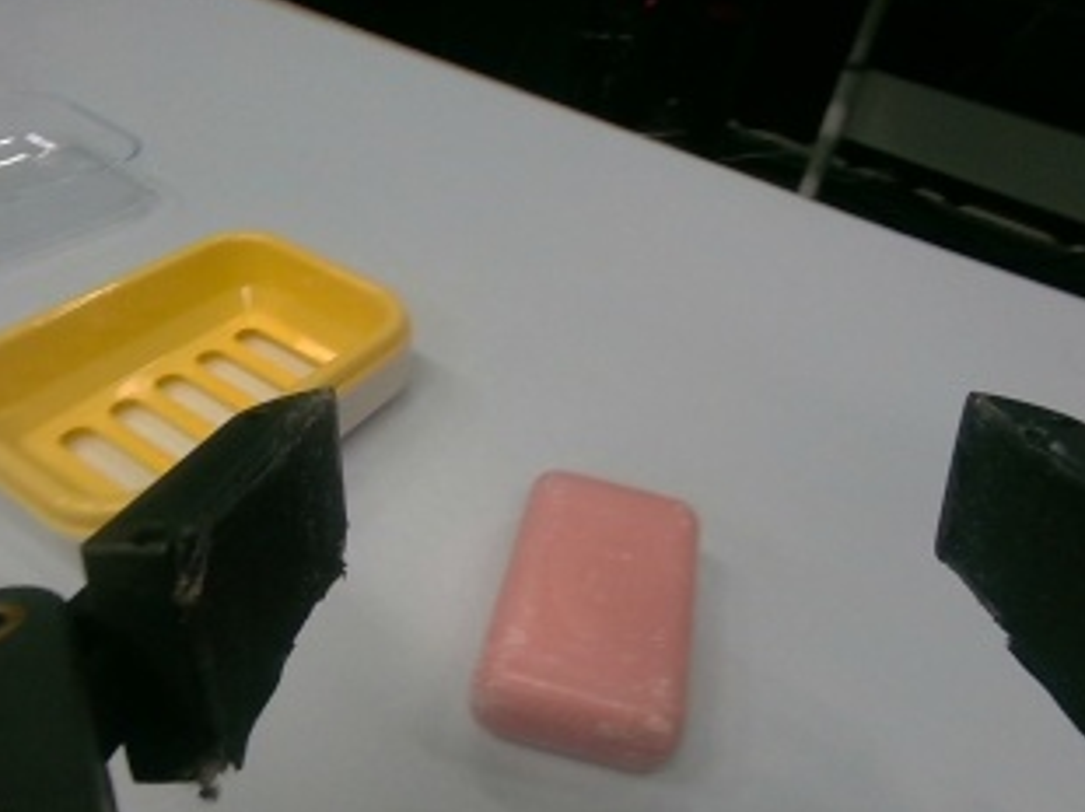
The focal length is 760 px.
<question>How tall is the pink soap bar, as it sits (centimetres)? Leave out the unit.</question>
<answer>3.0</answer>
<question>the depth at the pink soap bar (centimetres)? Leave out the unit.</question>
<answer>18.5</answer>
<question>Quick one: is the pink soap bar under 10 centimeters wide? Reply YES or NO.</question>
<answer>YES.</answer>
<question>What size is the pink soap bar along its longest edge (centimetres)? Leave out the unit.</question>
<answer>7.4</answer>
